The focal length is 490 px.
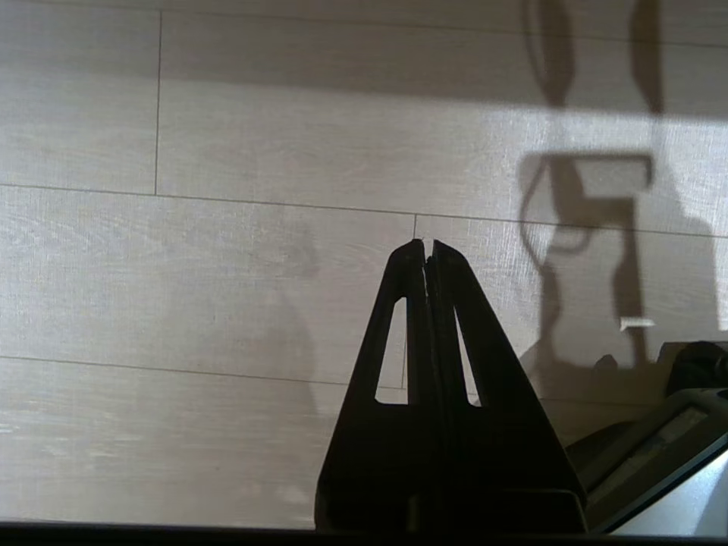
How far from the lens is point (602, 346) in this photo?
0.541 metres

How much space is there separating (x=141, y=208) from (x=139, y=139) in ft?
0.243

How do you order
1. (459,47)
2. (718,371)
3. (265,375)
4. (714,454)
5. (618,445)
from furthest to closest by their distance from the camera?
1. (265,375)
2. (459,47)
3. (718,371)
4. (618,445)
5. (714,454)

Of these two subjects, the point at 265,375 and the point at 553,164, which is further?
the point at 265,375

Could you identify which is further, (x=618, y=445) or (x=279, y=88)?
(x=279, y=88)

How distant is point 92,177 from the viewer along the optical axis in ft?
1.835

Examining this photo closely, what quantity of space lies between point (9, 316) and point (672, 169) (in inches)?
29.96

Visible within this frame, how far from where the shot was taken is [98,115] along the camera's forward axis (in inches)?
21.70

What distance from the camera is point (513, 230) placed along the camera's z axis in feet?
1.752

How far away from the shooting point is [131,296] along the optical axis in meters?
0.572

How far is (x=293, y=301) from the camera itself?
559 mm

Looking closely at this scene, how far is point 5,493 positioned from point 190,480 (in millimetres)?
233

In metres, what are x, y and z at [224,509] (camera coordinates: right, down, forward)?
(-0.166, 0.284, 0.593)

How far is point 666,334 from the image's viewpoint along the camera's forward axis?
1.752 ft

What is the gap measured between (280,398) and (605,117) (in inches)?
18.57

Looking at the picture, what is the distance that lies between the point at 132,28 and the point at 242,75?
0.418ft

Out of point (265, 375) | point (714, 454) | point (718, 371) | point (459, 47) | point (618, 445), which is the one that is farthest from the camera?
point (265, 375)

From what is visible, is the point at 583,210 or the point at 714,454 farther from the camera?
the point at 583,210

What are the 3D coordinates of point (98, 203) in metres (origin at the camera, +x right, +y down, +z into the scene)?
(-0.296, -0.077, 0.562)

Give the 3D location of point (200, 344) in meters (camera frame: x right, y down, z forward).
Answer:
(-0.186, 0.082, 0.572)

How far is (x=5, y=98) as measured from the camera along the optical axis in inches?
21.87

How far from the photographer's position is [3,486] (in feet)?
2.009

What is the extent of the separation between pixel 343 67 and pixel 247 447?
1.446ft
